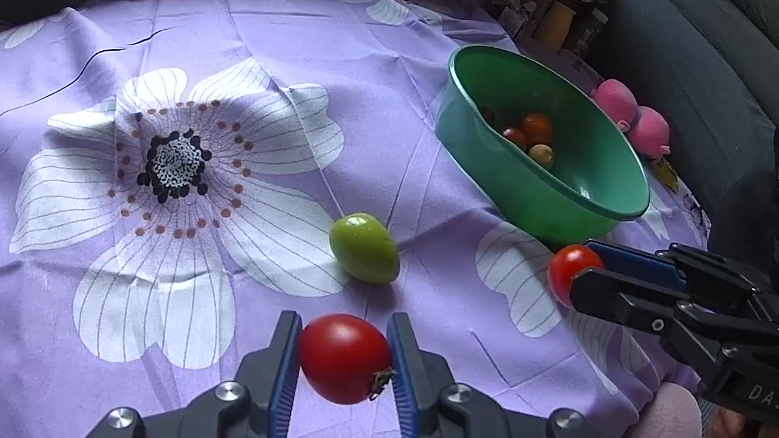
Prompt: Determine the physical width of the green fruit. Give it in mm.
Response: A grasp on the green fruit requires a jaw opening of about 33 millimeters.

Prompt: Of the red tomato and the green fruit, which lies nearer to the camera?
Response: Between the red tomato and the green fruit, the lens is nearest to the red tomato.

Prompt: Tell me the distance from the camera to the green bowl. Give it in mm.
Response: The camera sees the green bowl at a depth of 226 millimeters.

